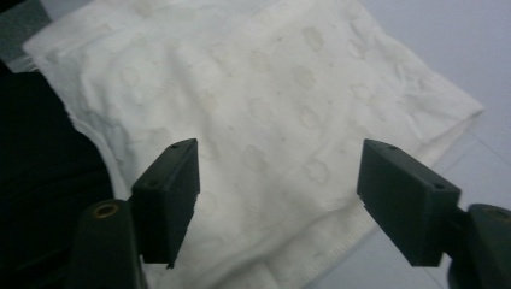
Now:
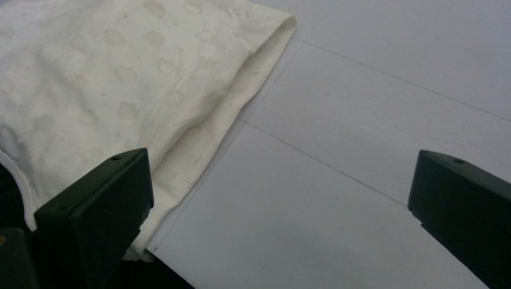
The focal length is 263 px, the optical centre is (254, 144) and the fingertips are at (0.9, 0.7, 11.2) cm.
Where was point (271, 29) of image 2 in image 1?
[454, 120]
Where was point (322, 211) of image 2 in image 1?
out of view
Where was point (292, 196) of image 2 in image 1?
out of view
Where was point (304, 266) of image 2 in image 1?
out of view
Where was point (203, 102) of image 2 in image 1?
[353, 195]
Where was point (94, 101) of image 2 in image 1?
[219, 133]
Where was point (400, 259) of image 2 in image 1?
out of view
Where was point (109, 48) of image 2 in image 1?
[250, 73]
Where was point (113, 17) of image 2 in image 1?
[266, 36]
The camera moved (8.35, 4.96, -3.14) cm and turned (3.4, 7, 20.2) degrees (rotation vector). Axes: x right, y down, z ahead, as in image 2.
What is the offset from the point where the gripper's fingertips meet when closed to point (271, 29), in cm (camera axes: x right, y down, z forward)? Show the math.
Same point in image 1: (454, 120)
Lens distortion: small
With the camera's turn undone = (454, 120) rotated by (-3.4, -7, -20.2) degrees = (391, 80)
Parallax in x = 391 - 271 = 120 px
Pixels from centre = 391 - 254 = 137 px
Depth = (focal length * move right - pixels from centre * move ahead) / parallax = (263 * 8.35 - 137 * (-3.14)) / 120 = (2196.05 - (-430.18)) / 120 = 2626.23 / 120 = 21.9 cm
Right of the camera = (x - centre x) * depth / focal length = (271 - 254) * 21.9 / 263 = 1.4 cm
Down from the camera = (y - centre y) * depth / focal length = (29 - 144) * 21.9 / 263 = -9.6 cm
Offset = (right, down, depth) - fingertips = (1.4, -9.6, 21.9) - (0.9, 0.7, 11.2) = (0.5, -10.3, 10.7) cm
If I closed now, would that point be between the fingertips? no
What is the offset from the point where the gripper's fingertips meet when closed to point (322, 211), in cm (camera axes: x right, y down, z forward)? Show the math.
Same point in image 1: out of view, so can't triangulate
Depth ~ 16.6 cm
Right of the camera = (x - centre x) * depth / focal length = (322 - 254) * 16.6 / 263 = 4.3 cm
Down from the camera = (y - centre y) * depth / focal length = (211 - 144) * 16.6 / 263 = 4.2 cm
Offset = (right, down, depth) - fingertips = (4.3, 4.2, 16.6) - (0.9, 0.7, 11.2) = (3.4, 3.5, 5.4) cm
If I closed now, would that point be between the fingertips? no
